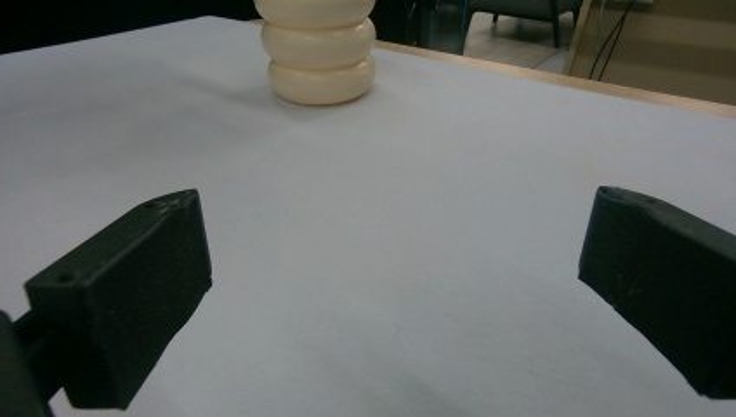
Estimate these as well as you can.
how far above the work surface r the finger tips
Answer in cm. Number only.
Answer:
6.4
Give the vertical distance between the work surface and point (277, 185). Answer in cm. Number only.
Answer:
0.0
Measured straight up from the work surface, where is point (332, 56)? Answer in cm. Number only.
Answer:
4.5
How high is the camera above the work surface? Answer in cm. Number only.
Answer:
13.8
